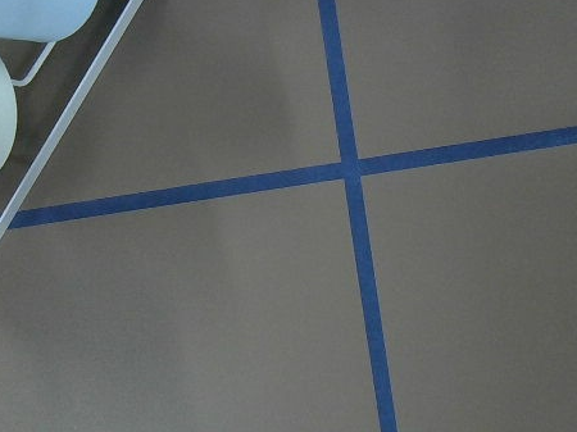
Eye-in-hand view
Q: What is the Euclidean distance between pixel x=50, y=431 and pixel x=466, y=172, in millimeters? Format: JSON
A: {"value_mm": 297}
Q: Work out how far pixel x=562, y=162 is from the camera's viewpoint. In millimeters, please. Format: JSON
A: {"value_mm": 349}
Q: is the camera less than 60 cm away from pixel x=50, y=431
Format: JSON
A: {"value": true}
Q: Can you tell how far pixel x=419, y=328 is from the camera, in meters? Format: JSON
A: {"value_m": 0.358}
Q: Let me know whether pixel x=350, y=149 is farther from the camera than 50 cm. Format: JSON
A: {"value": false}
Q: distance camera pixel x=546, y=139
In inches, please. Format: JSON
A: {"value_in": 13.7}
